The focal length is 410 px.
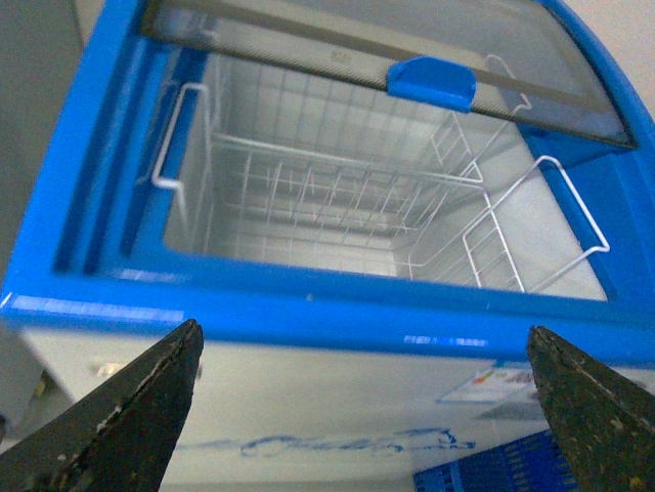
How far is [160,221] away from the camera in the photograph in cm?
26.7

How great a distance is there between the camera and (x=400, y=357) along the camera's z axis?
0.805ft

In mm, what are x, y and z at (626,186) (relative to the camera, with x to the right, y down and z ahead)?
(290, -64, 390)

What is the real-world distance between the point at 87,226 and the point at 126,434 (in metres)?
0.19

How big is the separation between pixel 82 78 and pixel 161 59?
0.06 meters

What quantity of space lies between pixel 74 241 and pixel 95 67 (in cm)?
12.8

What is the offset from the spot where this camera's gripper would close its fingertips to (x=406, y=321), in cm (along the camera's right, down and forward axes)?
(3.8, 1.9, 13.8)

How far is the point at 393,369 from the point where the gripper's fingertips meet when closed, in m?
0.17

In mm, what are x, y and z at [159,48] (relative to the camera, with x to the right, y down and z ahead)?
(-128, -155, 310)

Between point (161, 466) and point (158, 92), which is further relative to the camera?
point (158, 92)

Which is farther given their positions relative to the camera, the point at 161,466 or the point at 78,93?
the point at 78,93

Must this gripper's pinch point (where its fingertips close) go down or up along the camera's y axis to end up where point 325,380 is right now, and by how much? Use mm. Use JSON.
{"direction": "down", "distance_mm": 63}

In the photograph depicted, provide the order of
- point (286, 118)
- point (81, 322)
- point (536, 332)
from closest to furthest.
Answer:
point (536, 332)
point (81, 322)
point (286, 118)

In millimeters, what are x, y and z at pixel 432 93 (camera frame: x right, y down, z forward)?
(88, -132, 339)

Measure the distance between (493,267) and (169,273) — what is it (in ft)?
1.32

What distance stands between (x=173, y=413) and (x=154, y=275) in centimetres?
17.1

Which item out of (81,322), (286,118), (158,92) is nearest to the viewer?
(81,322)

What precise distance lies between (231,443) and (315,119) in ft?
1.63

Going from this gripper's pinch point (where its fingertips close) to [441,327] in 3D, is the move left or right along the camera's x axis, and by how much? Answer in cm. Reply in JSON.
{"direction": "right", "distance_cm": 6.0}

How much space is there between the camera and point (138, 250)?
9.82 inches

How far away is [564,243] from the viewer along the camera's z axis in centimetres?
43.0

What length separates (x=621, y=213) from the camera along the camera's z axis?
386mm

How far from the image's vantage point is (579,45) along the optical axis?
510 mm

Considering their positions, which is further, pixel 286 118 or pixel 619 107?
pixel 286 118

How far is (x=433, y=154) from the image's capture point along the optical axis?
2.322 feet

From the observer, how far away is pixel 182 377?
88 millimetres

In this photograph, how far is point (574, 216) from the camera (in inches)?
16.80
